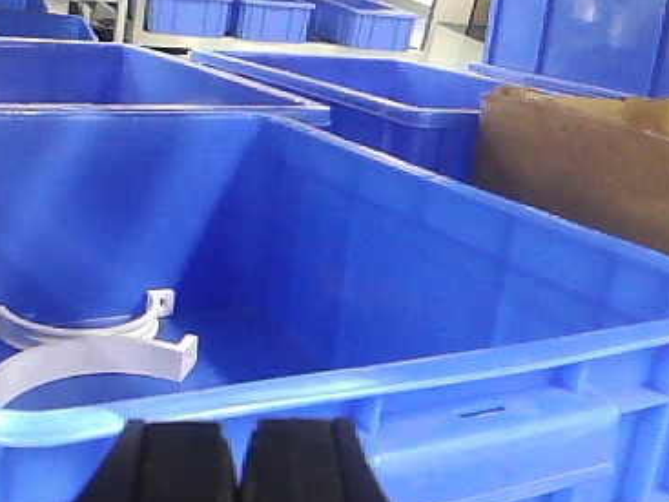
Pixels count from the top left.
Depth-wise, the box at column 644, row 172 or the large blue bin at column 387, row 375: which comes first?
The large blue bin
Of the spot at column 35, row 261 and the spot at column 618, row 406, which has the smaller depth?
The spot at column 618, row 406
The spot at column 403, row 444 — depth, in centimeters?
~26.9cm
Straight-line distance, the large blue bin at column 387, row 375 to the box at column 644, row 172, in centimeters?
~44.3cm
